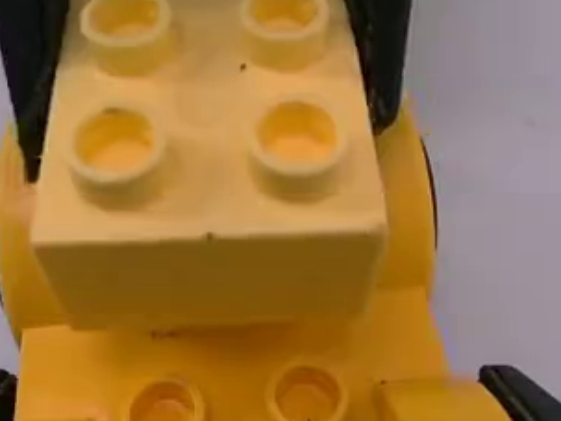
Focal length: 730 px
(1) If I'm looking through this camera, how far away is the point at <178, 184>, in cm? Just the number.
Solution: 7.2
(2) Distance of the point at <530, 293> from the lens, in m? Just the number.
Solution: 0.116
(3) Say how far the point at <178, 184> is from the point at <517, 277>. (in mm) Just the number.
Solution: 67
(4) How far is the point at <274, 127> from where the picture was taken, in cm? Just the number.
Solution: 7.5
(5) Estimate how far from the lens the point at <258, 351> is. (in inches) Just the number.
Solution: 3.5
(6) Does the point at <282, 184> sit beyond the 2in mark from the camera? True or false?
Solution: true
